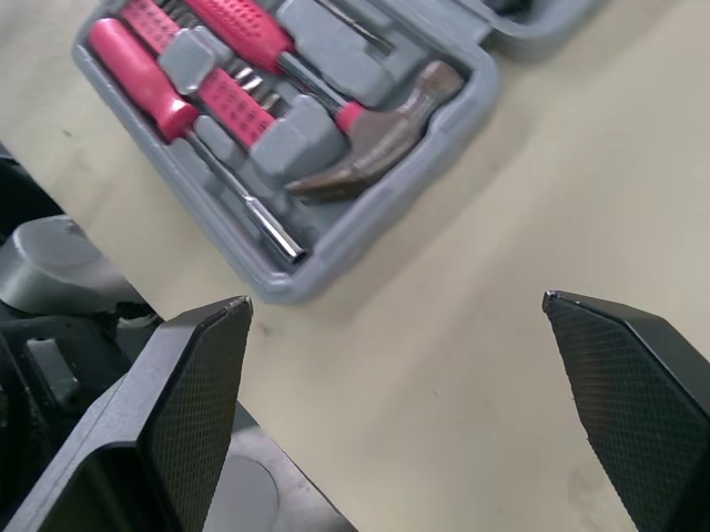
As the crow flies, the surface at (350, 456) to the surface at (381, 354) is 40 mm.
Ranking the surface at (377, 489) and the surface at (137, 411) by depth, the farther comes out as the surface at (377, 489).
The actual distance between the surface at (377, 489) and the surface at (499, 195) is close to 119 mm.
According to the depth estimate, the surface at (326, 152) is 178 mm from the camera.
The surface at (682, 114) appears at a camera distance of 151 mm.
